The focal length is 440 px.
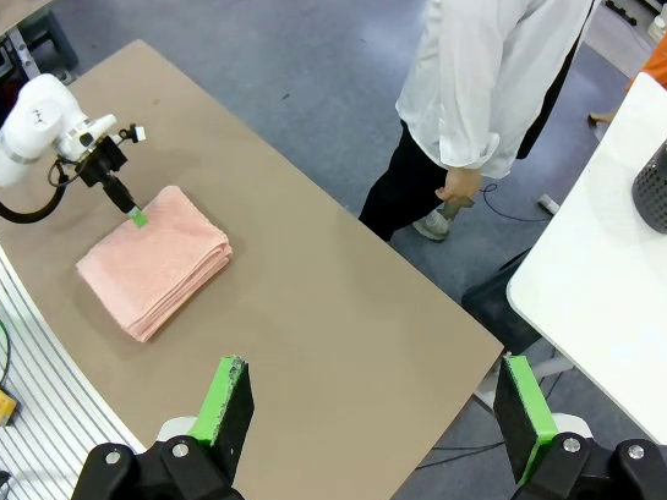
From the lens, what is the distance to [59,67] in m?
2.061

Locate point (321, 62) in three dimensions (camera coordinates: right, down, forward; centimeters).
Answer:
(-7.4, -100.7, 223.3)

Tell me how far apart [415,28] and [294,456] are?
98.94 inches

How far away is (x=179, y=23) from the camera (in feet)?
7.452

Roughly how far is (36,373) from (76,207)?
1.284ft

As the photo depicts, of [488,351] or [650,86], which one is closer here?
[488,351]

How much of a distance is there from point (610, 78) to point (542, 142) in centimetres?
110.3

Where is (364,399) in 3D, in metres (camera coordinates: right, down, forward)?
(0.052, 0.265, 0.751)

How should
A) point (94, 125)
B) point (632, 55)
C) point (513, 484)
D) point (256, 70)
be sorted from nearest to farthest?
point (94, 125) → point (513, 484) → point (256, 70) → point (632, 55)

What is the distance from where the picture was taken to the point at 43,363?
82.9 cm

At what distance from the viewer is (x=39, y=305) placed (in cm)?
74.8

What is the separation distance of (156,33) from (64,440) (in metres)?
2.268

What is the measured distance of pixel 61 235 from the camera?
2.651ft

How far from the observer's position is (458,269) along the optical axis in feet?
6.101

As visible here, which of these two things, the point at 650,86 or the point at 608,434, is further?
the point at 608,434

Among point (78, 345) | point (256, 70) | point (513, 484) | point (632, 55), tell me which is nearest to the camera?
point (78, 345)

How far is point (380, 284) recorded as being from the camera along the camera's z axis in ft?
2.750

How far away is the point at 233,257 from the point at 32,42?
230.1cm

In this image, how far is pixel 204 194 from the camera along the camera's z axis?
0.874 m

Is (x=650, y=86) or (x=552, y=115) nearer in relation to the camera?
(x=650, y=86)

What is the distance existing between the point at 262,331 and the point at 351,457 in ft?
0.902

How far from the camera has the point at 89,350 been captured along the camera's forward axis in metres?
0.728

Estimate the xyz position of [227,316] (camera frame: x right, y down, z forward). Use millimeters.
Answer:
(-195, 120, 784)
